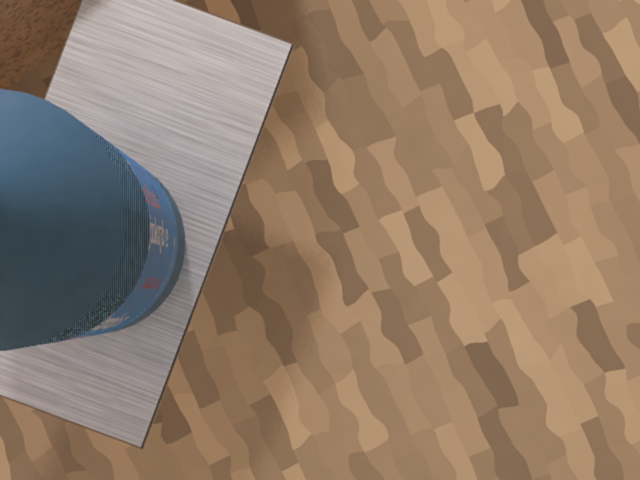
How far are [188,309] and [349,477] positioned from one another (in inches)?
8.20

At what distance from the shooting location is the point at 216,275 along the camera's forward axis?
897 millimetres

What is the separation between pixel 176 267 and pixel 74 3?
0.669ft

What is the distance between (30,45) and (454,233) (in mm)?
270

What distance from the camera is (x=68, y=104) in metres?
0.738

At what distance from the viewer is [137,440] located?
732 mm

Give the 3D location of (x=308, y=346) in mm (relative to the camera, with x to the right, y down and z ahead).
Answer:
(-7, 63, 896)

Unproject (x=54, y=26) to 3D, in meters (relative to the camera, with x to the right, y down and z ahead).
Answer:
(-0.150, -0.120, 0.848)

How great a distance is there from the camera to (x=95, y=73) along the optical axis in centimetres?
73.8

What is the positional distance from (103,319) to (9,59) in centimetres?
31.9

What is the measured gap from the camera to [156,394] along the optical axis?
73.2 cm

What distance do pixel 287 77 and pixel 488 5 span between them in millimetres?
128

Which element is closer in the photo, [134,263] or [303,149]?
[134,263]

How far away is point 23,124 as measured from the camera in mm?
483

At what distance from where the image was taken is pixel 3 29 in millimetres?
788

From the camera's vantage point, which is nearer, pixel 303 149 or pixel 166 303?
pixel 166 303

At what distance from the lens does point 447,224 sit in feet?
2.947

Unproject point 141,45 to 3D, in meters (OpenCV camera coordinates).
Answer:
(-0.088, -0.096, 0.739)

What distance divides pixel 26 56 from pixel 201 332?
0.191m

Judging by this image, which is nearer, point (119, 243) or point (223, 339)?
point (119, 243)

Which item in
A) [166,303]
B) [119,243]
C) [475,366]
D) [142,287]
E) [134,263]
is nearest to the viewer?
[119,243]

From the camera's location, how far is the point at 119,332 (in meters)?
0.733

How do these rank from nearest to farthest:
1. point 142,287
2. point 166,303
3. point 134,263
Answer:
point 134,263, point 142,287, point 166,303
